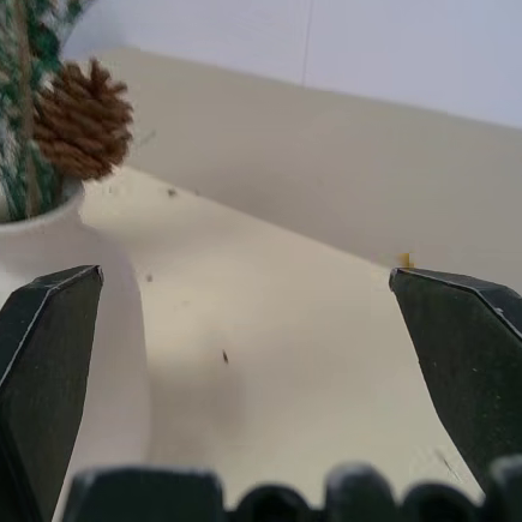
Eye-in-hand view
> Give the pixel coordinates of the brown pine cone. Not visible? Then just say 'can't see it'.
(79,121)
